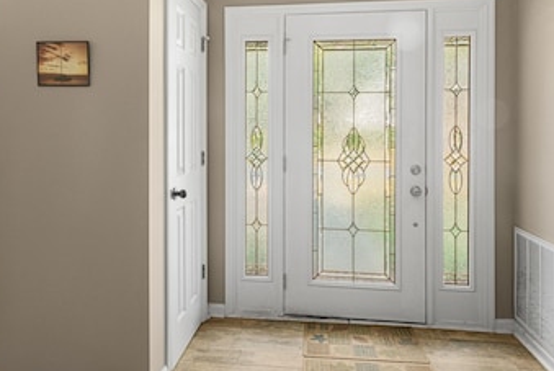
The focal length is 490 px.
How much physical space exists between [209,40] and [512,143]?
2.14m

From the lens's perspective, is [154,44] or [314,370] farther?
[314,370]

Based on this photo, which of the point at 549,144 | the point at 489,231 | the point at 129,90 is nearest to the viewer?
the point at 129,90

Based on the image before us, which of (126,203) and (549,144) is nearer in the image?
(126,203)

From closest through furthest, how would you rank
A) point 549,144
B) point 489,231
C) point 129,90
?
point 129,90 → point 549,144 → point 489,231

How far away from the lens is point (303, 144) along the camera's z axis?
131 inches

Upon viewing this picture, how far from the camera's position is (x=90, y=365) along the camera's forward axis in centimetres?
242

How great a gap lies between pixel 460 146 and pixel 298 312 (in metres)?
1.58

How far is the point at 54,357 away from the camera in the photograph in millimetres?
2443

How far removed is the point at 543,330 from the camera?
9.54 feet

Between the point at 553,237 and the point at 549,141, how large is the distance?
1.73 feet

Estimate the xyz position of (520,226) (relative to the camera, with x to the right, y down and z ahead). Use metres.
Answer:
(1.55, 0.25, 3.17)

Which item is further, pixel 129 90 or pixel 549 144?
pixel 549 144

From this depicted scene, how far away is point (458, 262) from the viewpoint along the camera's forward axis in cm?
334

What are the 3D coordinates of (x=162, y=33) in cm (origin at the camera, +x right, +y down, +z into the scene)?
(-58, -77, 237)

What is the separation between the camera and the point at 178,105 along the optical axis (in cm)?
272

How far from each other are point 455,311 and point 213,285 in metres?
1.65

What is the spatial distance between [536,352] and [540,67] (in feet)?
5.44

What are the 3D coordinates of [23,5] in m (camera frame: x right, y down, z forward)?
(-1.23, -0.88, 2.25)

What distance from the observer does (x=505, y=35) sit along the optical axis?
122 inches

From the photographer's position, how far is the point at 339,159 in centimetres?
334

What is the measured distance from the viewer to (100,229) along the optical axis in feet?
7.66

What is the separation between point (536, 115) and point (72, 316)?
2.76 meters
